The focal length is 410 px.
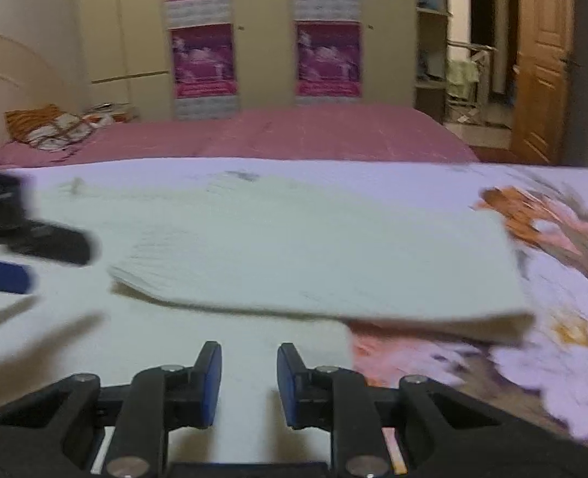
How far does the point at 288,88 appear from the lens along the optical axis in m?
2.383

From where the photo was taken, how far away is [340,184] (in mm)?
375

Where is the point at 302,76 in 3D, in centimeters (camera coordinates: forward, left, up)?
(234.6, -6.7, 99.8)

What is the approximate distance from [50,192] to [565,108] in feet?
9.656

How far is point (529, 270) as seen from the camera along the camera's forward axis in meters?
0.253

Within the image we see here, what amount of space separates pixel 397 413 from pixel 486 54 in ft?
16.741

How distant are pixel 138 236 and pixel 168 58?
92.33 inches

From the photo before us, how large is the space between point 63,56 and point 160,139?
40.82 inches

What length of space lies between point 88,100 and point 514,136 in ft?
11.109

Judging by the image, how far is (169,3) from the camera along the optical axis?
206.1 cm

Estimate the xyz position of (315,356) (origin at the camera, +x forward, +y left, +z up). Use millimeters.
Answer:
(190, -11, -56)

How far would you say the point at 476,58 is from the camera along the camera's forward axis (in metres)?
4.055

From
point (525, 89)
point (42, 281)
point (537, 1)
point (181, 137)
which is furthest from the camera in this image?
point (525, 89)

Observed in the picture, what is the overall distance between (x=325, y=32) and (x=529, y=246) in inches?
90.24

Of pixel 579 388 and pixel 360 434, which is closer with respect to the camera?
pixel 360 434

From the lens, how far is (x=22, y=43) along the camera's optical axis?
1.533m

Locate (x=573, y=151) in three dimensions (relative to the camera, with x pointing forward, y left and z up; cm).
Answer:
(240.0, -205.6, 65.1)

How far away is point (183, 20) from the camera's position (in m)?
2.128

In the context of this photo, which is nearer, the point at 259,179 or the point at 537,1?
the point at 259,179

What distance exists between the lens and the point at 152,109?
2.406 metres

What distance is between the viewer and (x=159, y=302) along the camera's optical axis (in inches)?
8.67

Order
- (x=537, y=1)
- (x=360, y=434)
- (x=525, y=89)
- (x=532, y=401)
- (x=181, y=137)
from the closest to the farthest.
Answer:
1. (x=360, y=434)
2. (x=532, y=401)
3. (x=181, y=137)
4. (x=537, y=1)
5. (x=525, y=89)

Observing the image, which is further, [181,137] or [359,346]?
[181,137]
